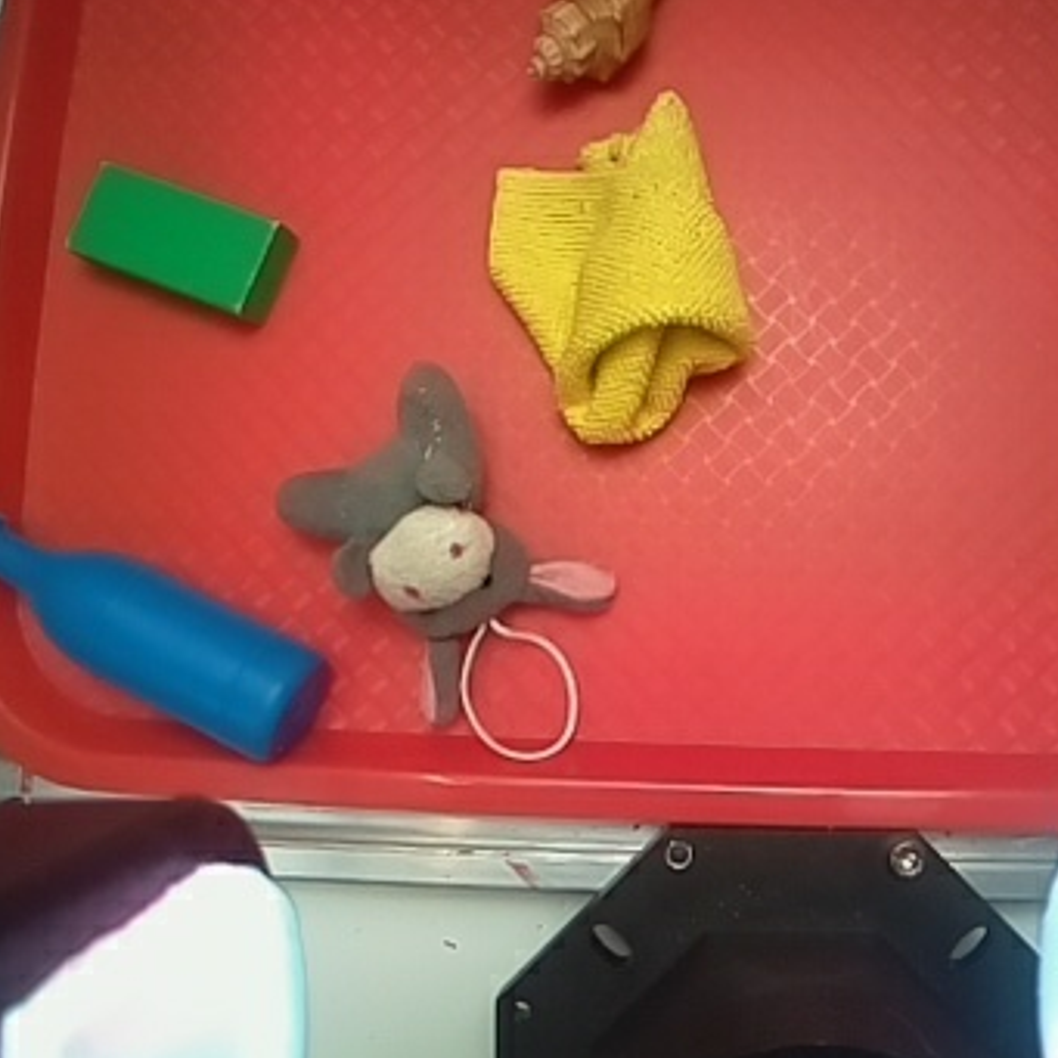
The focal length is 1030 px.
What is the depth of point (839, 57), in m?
0.303
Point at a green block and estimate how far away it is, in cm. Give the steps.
Location: (153, 231)
Endpoints: (166, 286), (200, 196)
Size in the image = sqrt((200 - 166)^2 + (286 - 196)^2) = 96 px
True size: about 2.8 cm
Depth = focal length * true size / size in the image = 1030 * 2.8 / 96 = 30.0 cm
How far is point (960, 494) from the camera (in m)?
0.288
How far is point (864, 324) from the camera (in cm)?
29.4
